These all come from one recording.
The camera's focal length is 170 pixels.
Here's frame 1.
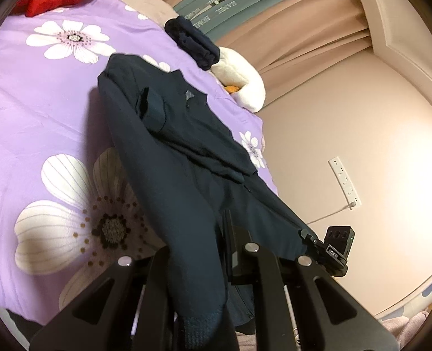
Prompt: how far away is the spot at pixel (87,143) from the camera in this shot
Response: 0.19m

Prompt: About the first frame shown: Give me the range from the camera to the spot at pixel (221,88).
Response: 0.81m

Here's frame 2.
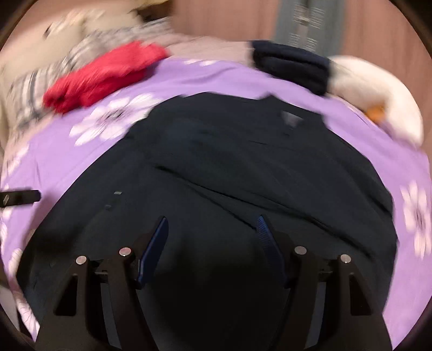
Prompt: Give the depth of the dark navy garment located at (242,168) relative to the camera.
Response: 0.22m

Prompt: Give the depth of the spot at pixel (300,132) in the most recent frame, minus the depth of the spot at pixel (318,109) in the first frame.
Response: -0.99m

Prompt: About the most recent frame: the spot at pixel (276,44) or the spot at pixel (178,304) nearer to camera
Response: the spot at pixel (178,304)

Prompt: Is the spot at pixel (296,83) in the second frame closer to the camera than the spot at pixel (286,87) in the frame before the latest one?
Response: yep

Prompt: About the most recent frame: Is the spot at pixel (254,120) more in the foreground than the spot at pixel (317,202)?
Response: nope

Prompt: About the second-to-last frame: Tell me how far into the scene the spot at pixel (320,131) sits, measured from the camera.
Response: 1.25m

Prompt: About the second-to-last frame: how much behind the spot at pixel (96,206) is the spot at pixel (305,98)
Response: 1.27m

